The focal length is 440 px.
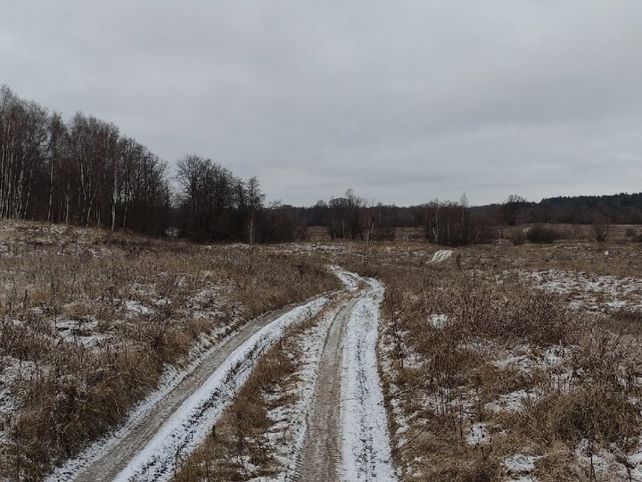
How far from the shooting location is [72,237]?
3642 centimetres

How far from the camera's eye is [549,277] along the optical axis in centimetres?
3036

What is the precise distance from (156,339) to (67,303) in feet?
11.3

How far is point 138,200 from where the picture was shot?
65.6 meters

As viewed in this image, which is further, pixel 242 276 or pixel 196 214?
pixel 196 214

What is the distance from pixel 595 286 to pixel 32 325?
29.0m

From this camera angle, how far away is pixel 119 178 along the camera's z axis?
58220mm

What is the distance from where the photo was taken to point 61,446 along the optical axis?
22.9ft

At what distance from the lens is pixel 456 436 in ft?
21.8

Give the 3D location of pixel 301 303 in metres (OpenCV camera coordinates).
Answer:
(-0.78, 3.00, 21.09)

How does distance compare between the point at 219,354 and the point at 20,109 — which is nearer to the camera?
the point at 219,354

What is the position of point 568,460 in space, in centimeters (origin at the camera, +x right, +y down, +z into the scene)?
(336, 296, 556)

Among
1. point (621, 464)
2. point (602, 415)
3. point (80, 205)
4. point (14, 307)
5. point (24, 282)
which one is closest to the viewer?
point (621, 464)

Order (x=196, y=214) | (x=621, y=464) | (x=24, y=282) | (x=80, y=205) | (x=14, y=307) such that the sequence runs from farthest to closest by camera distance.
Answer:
(x=196, y=214) → (x=80, y=205) → (x=24, y=282) → (x=14, y=307) → (x=621, y=464)

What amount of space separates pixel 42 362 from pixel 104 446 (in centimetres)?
261

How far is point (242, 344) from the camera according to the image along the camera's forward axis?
43.6 ft

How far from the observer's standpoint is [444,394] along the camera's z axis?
27.4ft

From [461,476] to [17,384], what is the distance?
7.30 meters

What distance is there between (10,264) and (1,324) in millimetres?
8627

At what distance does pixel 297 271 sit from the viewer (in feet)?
93.7

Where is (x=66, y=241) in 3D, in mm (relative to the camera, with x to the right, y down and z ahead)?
(-18204, 32, 34244)

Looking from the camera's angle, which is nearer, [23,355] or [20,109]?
[23,355]

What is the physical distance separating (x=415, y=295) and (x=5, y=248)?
22663 millimetres
